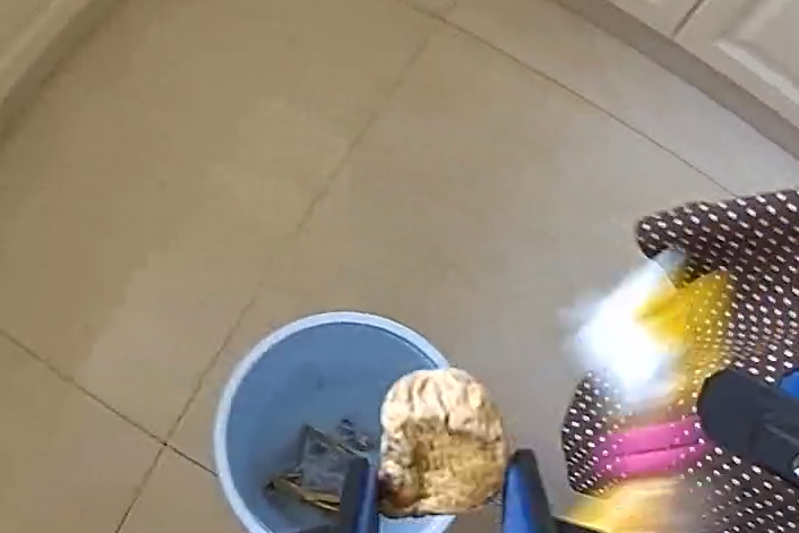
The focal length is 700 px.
the light blue bin at x=318, y=407 is the destination; in depth from the camera, the crumpled tan paper ball goes farther
The side of the image the crumpled tan paper ball must move toward to reach the light blue bin at x=318, y=407 is the left.
